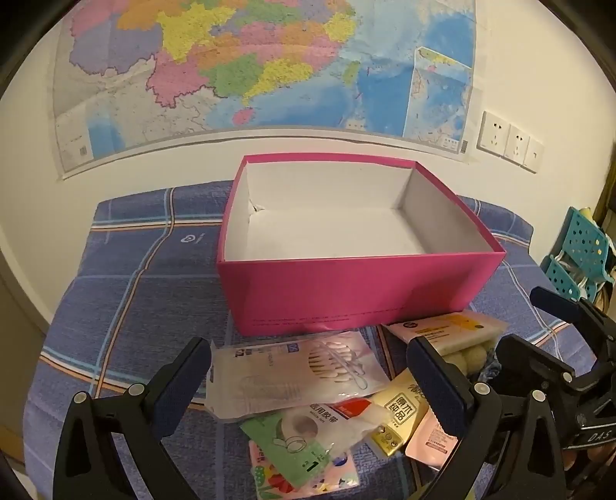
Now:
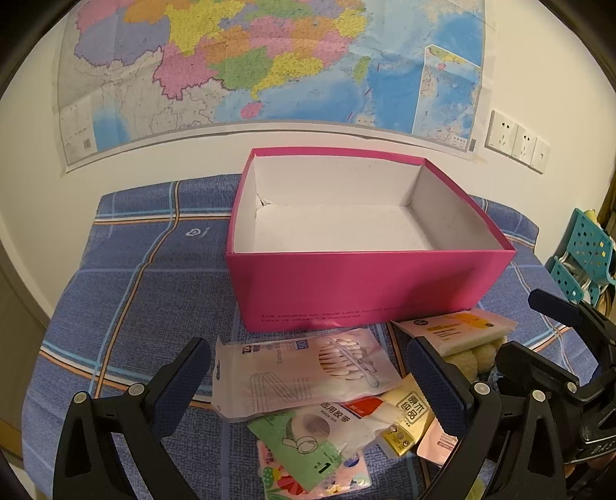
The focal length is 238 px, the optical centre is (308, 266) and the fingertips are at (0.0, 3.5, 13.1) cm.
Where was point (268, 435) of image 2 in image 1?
[260, 435]
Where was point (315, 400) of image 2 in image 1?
[304, 402]
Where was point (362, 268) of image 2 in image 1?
[349, 273]
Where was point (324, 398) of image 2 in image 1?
[313, 400]
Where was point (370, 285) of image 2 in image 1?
[358, 289]
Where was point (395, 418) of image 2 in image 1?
[382, 419]
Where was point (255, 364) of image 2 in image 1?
[247, 368]
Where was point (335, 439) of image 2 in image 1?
[323, 439]
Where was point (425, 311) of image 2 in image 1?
[416, 313]
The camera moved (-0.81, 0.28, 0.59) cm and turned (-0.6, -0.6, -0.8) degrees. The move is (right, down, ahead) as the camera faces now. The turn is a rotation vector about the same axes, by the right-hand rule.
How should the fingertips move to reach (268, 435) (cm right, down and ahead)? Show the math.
Same point in image 1: (260, 435)
Lens distortion: too large to triangulate
Estimated depth ≈ 13.5 cm
Right of the camera ≈ -2.8 cm
Down from the camera ≈ 11.9 cm
Offset = (right, down, depth) − fingertips = (-2.8, 11.9, 13.5) − (0.0, 3.5, 13.1) = (-2.8, 8.4, 0.4) cm
Between the fingers? no
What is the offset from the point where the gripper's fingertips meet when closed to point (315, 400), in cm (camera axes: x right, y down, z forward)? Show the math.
Same point in image 1: (304, 402)
Lens distortion: too large to triangulate
Estimated depth ≈ 16.0 cm
Right of the camera ≈ 0.5 cm
Down from the camera ≈ 10.2 cm
Offset = (right, down, depth) − fingertips = (0.5, 10.2, 16.0) − (0.0, 3.5, 13.1) = (0.5, 6.7, 2.9) cm
Between the fingers? no
